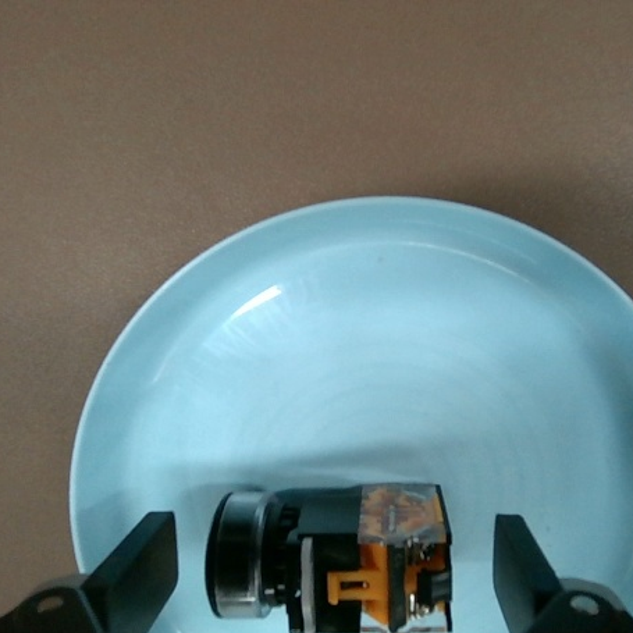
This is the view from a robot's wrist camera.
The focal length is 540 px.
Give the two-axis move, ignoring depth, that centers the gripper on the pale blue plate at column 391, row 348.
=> right by 1.7 cm, up by 6.0 cm
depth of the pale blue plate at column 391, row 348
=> 16.2 cm
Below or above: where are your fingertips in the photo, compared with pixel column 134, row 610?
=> above
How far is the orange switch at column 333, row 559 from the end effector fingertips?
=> 2.2 cm
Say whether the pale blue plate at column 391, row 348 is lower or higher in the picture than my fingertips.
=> higher
